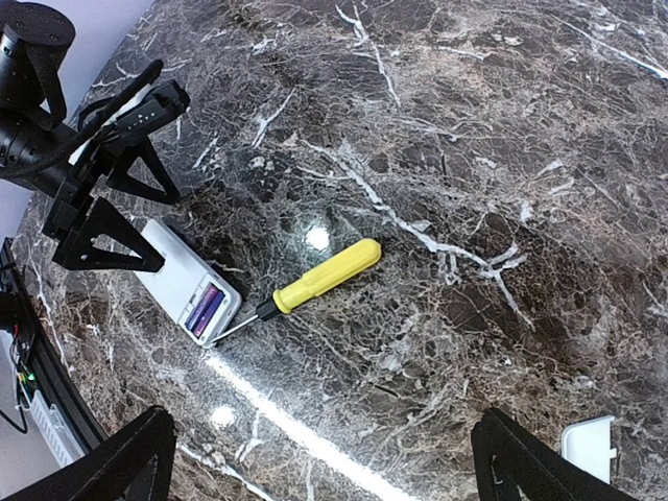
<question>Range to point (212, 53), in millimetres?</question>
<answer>387</answer>
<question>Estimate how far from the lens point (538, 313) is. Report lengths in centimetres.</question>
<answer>19.9</answer>
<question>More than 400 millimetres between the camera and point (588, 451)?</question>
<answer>no</answer>
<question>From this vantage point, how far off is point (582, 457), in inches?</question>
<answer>6.3</answer>
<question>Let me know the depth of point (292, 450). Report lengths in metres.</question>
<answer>0.234</answer>
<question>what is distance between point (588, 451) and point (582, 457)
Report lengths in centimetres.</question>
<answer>0.5</answer>
